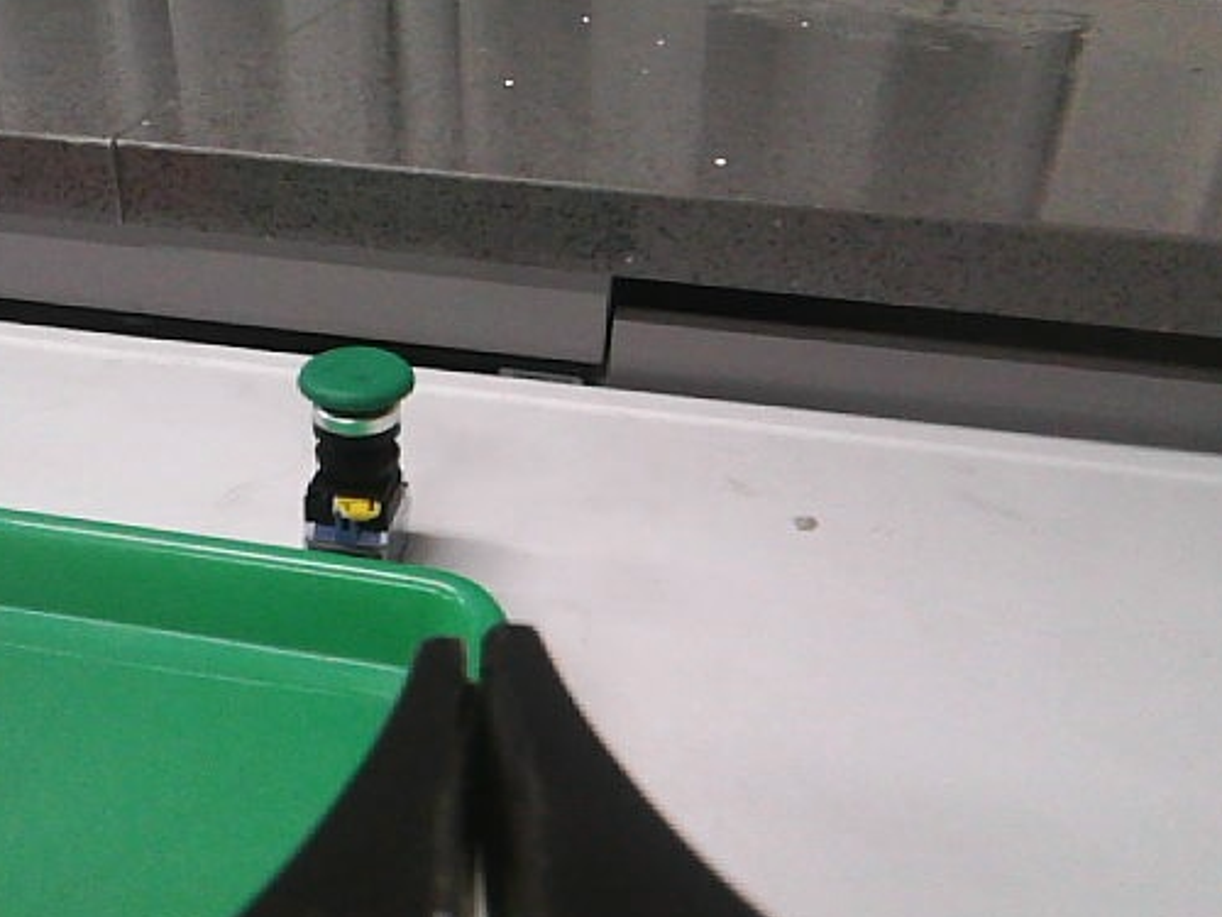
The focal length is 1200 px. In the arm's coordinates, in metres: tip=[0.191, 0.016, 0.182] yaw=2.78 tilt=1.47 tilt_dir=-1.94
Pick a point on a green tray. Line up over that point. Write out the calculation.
Green tray: pixel (59, 739)
Going straight down, the gripper lands: below the picture
Gap right in the picture ≈ -0.115 m
Gap up in the picture ≈ 0.178 m
Picture right, in the arm's axes = (cos(yaw), sin(yaw)) = (cos(2.78), sin(2.78)) = (-0.935, 0.354)
Picture up, in the arm's axes = (-sin(yaw), cos(yaw)) = (-0.354, -0.935)
Move = gap right * picture right + gap up * picture up = -0.115 * (-0.935, 0.354) + 0.178 * (-0.354, -0.935) = (0.045, -0.207) m
Goal = tip + move = (0.191, 0.016) + (0.045, -0.207) = (0.236, -0.191) m
Length of the move = sqrt(0.045^2 + (-0.207)^2) = 0.212 m
Lined up before the move (within 0.02 m)? 0.212 >= 0.02, so no
